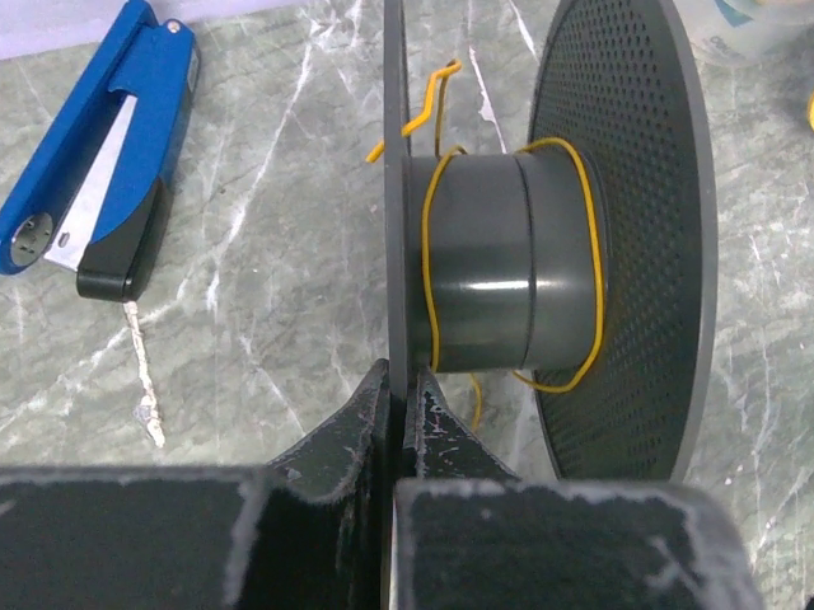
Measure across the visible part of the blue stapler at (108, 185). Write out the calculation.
Real span ≈ 13.2 cm
Opposite edges: (62, 265), (194, 40)
Span in the image = √((194 − 62)² + (265 − 40)²) = 261 px
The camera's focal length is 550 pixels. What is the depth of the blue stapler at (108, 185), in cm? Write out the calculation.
Depth = focal length × real span ÷ span in the image = 550 × 13.2 ÷ 261 = 27.8 cm
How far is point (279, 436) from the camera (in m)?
0.289
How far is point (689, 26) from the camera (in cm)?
34.2
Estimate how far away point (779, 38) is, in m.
0.335
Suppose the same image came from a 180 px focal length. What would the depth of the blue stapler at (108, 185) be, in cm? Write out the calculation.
Depth = focal length × real span ÷ span in the image = 180 × 13.2 ÷ 261 = 9.1 cm
